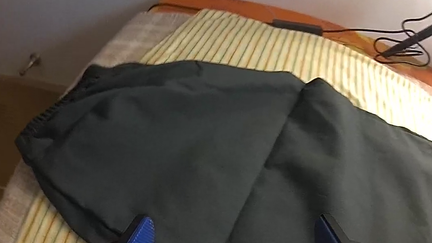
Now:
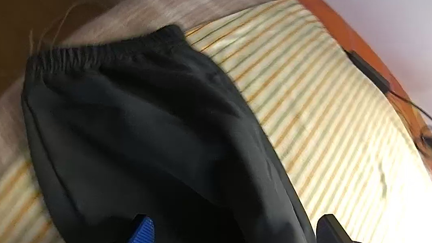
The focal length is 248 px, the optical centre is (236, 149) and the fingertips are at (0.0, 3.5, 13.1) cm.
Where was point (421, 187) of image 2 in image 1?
[402, 90]
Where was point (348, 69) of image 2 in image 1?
[274, 32]
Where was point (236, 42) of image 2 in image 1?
[169, 58]
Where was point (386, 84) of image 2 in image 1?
[318, 28]
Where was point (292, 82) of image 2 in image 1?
[225, 63]
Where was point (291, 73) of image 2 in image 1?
[222, 57]
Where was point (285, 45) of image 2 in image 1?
[209, 42]
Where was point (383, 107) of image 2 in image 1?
[321, 44]
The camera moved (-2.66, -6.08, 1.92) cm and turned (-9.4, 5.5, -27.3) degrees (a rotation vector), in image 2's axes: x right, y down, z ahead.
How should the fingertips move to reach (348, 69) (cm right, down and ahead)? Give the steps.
Same point in image 1: (274, 32)
Lens distortion: large, but it mostly cancels out here
Without the rotation = (274, 32) rotated by (9.4, -5.5, 27.3) degrees = (315, 11)
Shift in y = 11 − 69 = -58 px
Pixels from centre = 11 − 149 = -138 px
Depth = (focal length × move down − pixels from centre × move ahead) / shift = (248 × (-6.08) − (-138) × 1.92) / (-58) = (-1507.84 − (-264.96)) / (-58) = -1242.88 / (-58) = 21.4 cm
Right of the camera ≈ 11.0 cm
Down from the camera ≈ -7.8 cm
From the fingertips = (right, down, depth) − fingertips = (11.0, -7.8, 21.4) − (0.0, 3.5, 13.1) = (11.0, -11.3, 8.3) cm
Would closing now pinch that exact spot? no
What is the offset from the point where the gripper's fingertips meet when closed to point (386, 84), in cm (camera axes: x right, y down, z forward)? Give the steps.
Same point in image 1: (318, 28)
Lens distortion: large, but it mostly cancels out here
Without the rotation = (318, 28) rotated by (9.4, -5.5, 27.3) degrees = (356, 31)
Shift in y = 31 − 84 = -53 px
Pixels from centre = 31 − 149 = -118 px
Depth = (focal length × move down − pixels from centre × move ahead) / shift = (248 × (-6.08) − (-118) × 1.92) / (-53) = (-1507.84 − (-226.56)) / (-53) = -1281.28 / (-53) = 24.2 cm
Right of the camera ≈ 17.5 cm
Down from the camera ≈ -7.6 cm
From the fingertips = (right, down, depth) − fingertips = (17.5, -7.6, 24.2) − (0.0, 3.5, 13.1) = (17.5, -11.1, 11.1) cm
Would closing now pinch that exact spot? no
